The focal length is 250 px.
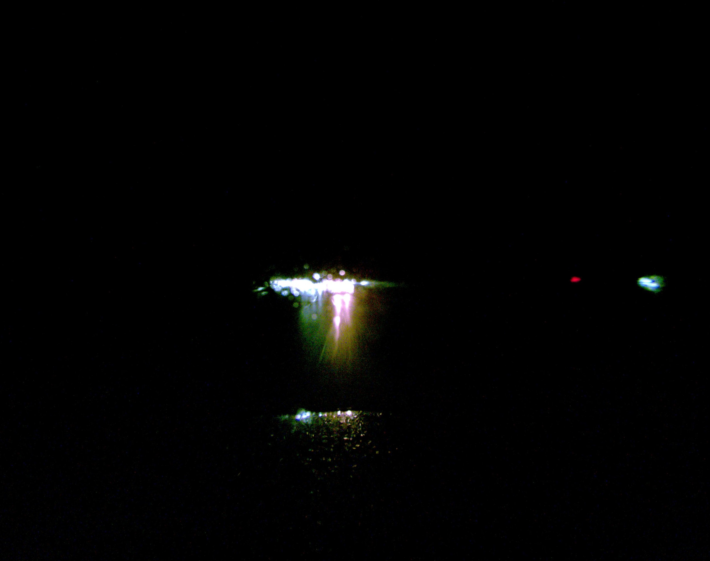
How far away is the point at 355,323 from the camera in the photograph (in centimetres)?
967

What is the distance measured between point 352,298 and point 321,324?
1291 cm

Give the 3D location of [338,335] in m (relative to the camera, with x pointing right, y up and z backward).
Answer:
(-0.57, -1.61, -7.76)

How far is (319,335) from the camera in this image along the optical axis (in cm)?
788

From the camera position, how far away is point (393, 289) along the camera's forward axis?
33.4 meters

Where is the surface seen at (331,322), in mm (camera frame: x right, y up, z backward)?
(-1036, -1610, -10329)

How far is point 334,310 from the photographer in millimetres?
14015

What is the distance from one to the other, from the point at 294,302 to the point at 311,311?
681 centimetres

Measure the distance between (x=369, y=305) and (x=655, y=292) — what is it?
19709 mm

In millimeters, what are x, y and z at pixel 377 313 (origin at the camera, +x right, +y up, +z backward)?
(1011, -1443, -12078)

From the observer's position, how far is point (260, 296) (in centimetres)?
2165

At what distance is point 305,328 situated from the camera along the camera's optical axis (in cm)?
929

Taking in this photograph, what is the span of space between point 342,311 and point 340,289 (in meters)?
17.3

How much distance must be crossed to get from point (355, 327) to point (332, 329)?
84 centimetres

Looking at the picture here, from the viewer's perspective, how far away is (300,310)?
1501 cm

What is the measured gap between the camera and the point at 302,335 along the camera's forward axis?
26.4 ft

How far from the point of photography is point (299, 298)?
24018mm
